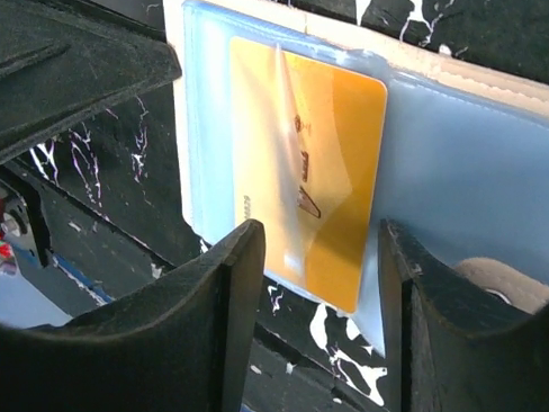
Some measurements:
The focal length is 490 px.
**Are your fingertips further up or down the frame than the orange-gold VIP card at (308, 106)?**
down

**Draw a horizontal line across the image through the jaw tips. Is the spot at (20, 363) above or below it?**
below

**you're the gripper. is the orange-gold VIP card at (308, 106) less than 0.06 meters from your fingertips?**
yes

